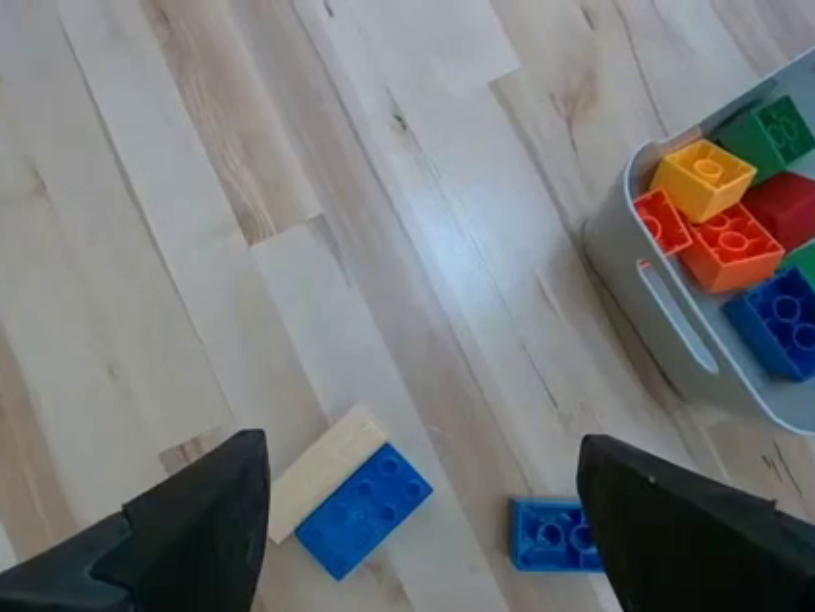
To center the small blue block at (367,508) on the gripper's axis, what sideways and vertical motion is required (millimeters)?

12 left; 121 down

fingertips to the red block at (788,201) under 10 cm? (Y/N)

N.

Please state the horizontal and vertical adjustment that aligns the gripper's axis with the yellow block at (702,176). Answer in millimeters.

146 right; 30 up

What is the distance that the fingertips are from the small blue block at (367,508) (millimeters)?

202

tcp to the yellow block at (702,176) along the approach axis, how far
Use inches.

8.2

